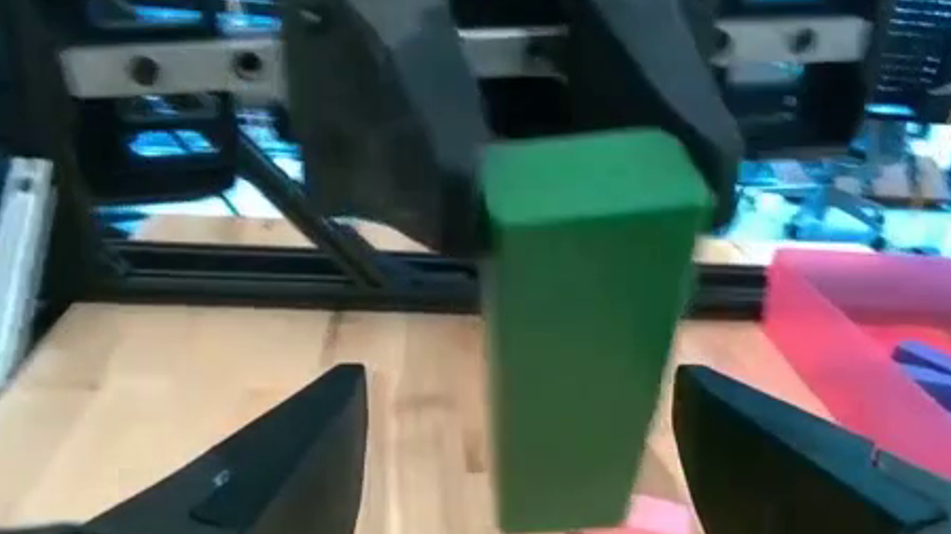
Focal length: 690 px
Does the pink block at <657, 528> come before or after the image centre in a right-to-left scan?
before

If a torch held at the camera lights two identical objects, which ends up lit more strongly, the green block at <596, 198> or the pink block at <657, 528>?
the green block

